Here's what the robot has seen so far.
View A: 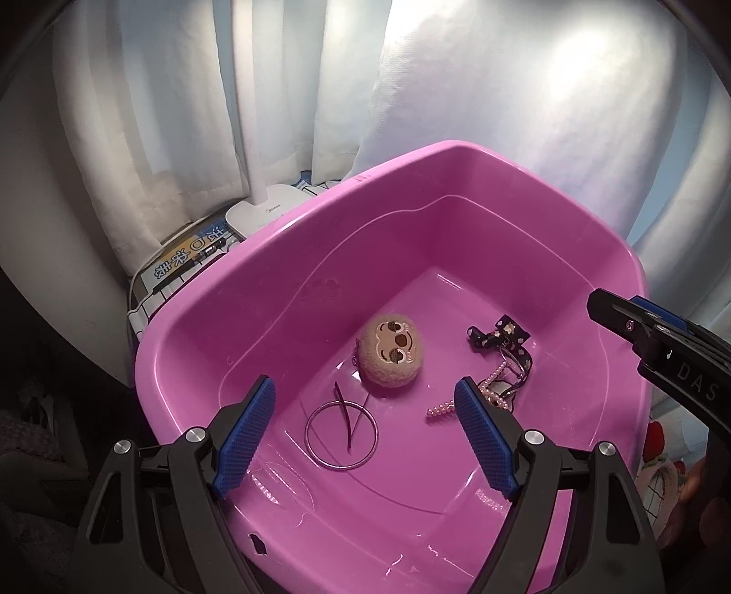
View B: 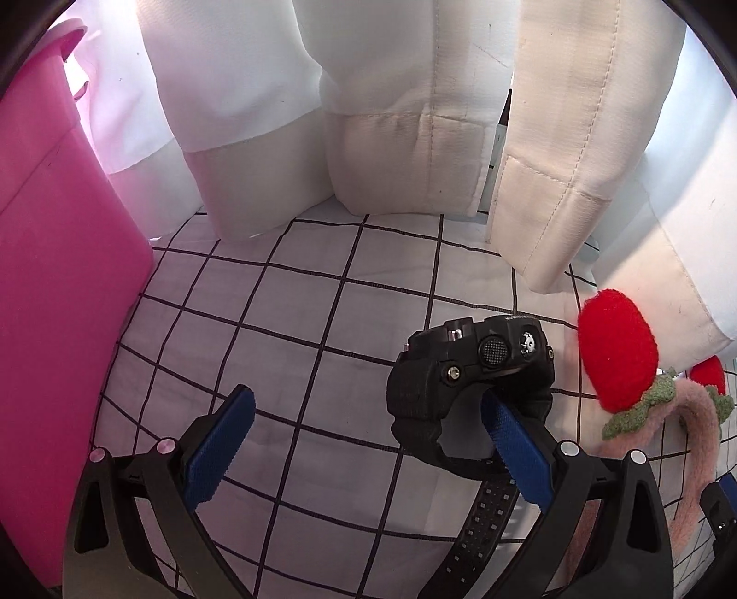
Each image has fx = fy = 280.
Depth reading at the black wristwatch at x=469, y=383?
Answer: about 7.6 cm
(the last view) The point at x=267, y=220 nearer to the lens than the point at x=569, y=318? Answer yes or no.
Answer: no
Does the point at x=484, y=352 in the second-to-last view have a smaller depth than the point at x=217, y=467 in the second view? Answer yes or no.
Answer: no
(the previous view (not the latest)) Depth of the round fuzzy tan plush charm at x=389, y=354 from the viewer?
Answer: about 26.7 cm
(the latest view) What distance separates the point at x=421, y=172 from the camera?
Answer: about 13.8 cm
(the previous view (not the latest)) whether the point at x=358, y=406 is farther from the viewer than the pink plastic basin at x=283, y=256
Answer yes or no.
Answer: yes
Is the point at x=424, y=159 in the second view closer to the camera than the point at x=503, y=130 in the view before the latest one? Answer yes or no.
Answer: yes
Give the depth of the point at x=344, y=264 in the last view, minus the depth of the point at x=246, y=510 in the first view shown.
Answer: 7.6 cm
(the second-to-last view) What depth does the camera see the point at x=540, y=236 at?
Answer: about 25.5 cm
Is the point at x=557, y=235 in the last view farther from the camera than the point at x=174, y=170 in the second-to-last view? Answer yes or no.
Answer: no
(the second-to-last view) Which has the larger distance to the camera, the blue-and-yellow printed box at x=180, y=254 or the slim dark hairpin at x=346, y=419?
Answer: the blue-and-yellow printed box
